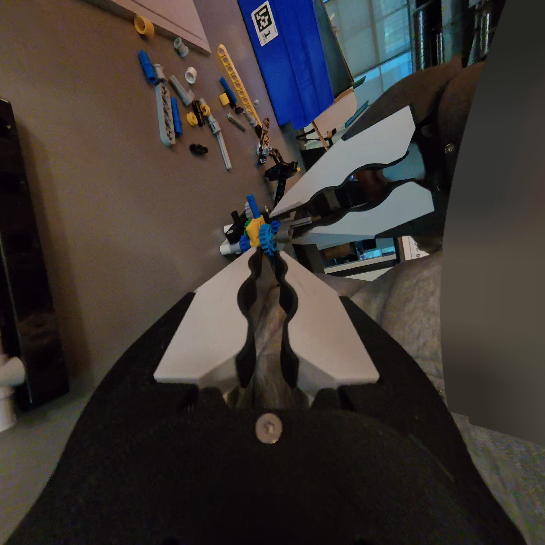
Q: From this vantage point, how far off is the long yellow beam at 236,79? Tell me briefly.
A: The long yellow beam at 236,79 lies at roughly 253 mm from the camera.
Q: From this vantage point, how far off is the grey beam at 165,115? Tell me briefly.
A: The grey beam at 165,115 lies at roughly 132 mm from the camera.
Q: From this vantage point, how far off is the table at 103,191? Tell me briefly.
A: The table at 103,191 lies at roughly 93 mm from the camera.
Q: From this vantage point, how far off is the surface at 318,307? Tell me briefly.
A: The surface at 318,307 lies at roughly 88 mm from the camera.
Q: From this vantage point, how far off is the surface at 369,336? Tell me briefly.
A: The surface at 369,336 lies at roughly 77 mm from the camera.
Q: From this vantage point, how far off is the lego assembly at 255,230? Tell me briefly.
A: The lego assembly at 255,230 lies at roughly 148 mm from the camera.
